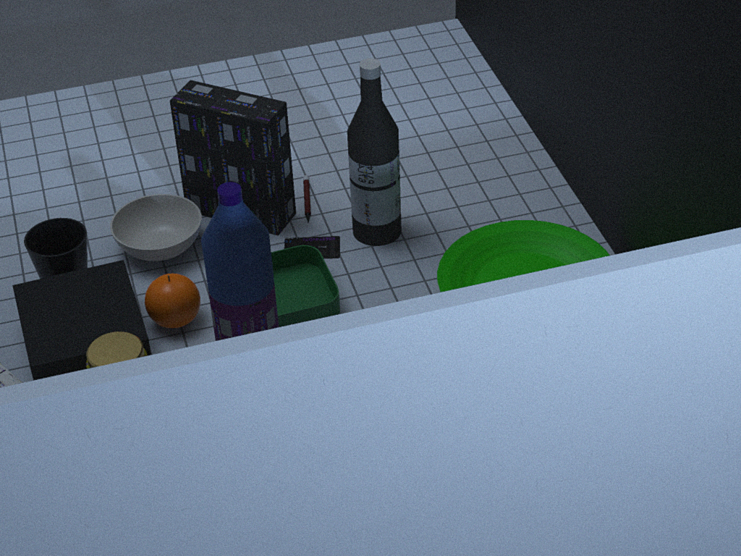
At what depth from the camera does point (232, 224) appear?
1819 millimetres

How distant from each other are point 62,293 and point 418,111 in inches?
29.62

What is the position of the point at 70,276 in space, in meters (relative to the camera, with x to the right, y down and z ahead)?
(-0.431, -0.003, 2.072)

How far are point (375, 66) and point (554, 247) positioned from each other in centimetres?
39.5

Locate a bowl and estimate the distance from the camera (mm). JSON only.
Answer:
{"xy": [156, 226], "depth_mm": 2255}

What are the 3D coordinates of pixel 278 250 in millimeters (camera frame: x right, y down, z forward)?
(-141, -43, 2212)

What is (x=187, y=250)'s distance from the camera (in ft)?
7.280

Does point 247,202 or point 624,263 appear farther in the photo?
point 247,202

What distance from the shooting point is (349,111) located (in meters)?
2.499

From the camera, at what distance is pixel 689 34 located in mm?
1771

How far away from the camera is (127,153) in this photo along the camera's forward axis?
2.426 metres

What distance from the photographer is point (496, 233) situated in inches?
86.41

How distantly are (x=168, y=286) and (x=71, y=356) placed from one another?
181 millimetres

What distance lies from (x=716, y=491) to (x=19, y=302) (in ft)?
3.408

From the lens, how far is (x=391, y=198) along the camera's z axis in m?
2.163

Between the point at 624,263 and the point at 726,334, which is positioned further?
the point at 726,334

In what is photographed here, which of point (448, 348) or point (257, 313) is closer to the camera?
point (448, 348)

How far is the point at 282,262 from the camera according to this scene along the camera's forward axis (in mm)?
2166
